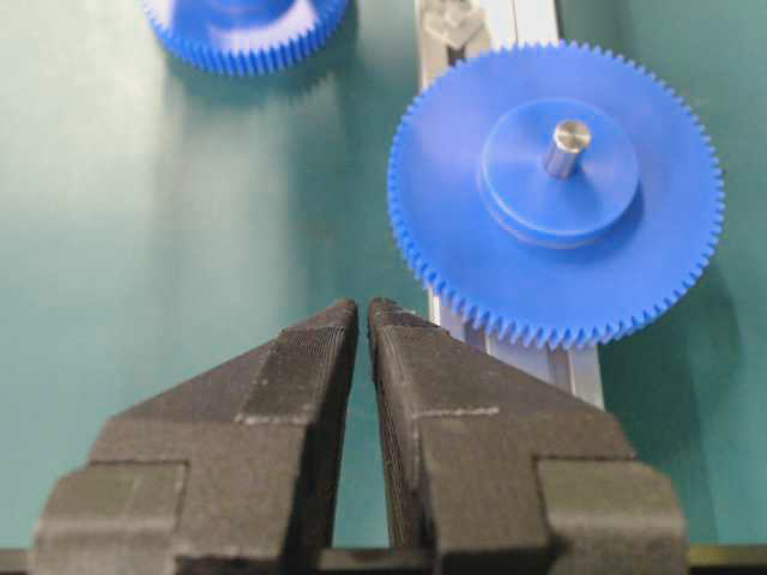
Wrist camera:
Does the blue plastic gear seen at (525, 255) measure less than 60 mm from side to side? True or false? false
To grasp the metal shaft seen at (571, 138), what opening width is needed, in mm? approx. 10 mm
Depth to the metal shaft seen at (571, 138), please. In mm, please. approx. 253 mm
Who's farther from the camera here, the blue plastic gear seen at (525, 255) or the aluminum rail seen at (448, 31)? the aluminum rail
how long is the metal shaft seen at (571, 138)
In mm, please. approx. 20 mm
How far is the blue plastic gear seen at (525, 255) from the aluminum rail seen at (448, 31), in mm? approx. 116 mm
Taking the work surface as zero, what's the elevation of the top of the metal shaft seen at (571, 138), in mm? approx. 81 mm
